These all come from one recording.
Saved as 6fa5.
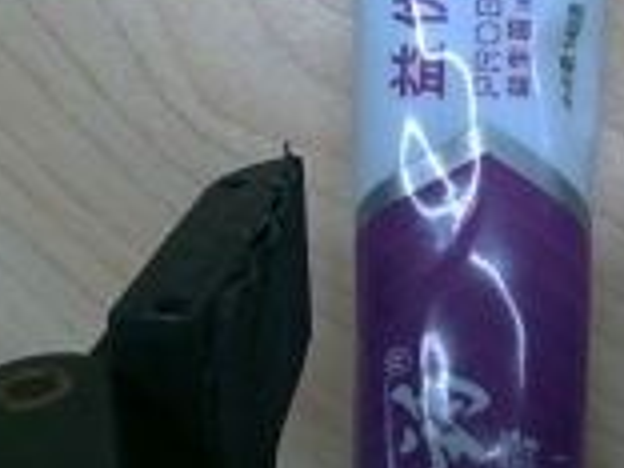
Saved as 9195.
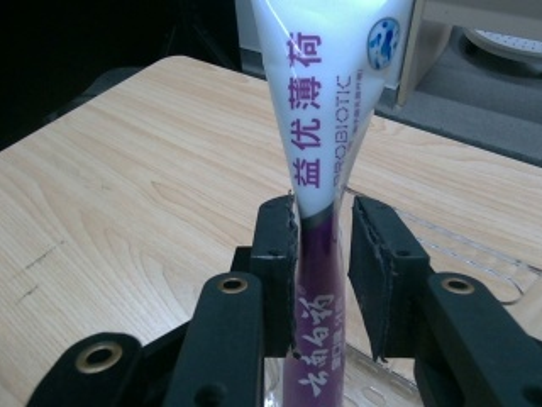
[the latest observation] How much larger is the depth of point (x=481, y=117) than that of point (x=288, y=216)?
by 122.2 centimeters
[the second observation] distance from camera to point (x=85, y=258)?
The camera is 26.8 centimeters from point (x=85, y=258).
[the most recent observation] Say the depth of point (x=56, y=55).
About 130.1 centimeters from the camera.
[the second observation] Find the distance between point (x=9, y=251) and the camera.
About 27.8 centimeters from the camera.
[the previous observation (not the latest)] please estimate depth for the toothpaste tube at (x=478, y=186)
Around 11.8 centimeters.
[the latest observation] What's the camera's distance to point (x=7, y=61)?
Looks like 119.6 centimeters.
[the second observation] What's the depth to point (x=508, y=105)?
I'd say 134.9 centimeters.
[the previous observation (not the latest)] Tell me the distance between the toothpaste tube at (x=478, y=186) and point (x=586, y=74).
About 2.5 centimeters apart.
